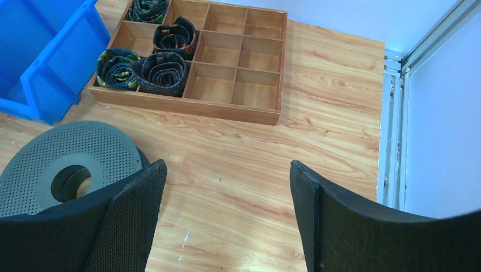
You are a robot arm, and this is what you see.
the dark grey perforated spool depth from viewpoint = 14.5 inches
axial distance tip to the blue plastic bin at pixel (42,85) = 9.1 inches
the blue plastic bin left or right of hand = Left
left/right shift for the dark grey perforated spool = Left by 8.8 inches
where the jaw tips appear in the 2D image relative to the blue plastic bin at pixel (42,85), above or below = Below
